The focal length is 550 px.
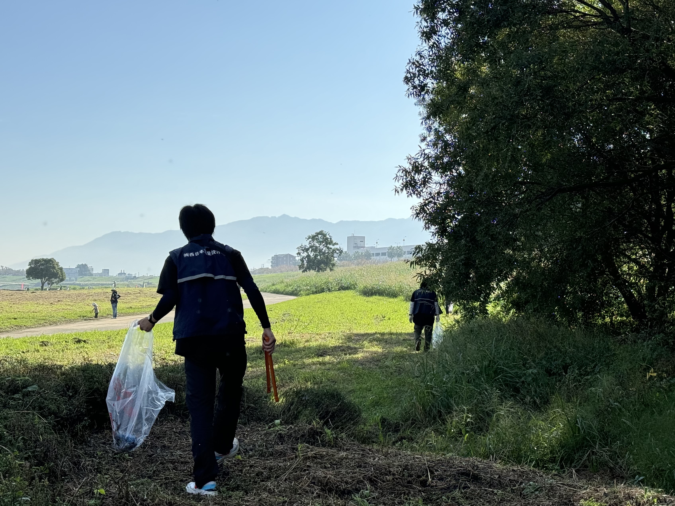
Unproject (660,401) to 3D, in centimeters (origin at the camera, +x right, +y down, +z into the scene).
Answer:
(361, 166, 612)

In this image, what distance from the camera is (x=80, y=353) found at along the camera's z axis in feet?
41.7

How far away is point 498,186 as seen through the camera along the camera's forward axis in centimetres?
995

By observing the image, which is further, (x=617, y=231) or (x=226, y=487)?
(x=617, y=231)

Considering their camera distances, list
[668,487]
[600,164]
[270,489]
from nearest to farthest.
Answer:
[270,489], [668,487], [600,164]

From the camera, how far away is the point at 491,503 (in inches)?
143

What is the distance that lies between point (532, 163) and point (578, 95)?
2.19 m

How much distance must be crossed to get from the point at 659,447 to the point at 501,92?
5.17m

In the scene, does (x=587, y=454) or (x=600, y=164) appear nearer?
(x=587, y=454)

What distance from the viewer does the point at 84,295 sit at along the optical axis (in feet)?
177

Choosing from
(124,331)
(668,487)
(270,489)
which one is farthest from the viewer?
(124,331)

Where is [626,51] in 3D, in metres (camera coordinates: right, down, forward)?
(3.99, -2.78, 7.56)

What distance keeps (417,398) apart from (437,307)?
536 cm

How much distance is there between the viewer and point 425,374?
26.0 ft

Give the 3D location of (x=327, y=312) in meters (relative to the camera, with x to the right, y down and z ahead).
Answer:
(-0.46, 2.88, 26.38)

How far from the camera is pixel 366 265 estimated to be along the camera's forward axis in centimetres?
7619

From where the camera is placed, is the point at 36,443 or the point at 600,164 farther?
the point at 600,164

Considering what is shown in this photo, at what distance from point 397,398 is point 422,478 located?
153 inches

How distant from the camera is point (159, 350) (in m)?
13.6

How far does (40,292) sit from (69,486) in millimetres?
63859

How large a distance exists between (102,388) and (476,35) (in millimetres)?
8025

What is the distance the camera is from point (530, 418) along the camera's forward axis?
6.33m

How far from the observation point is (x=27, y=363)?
755 centimetres
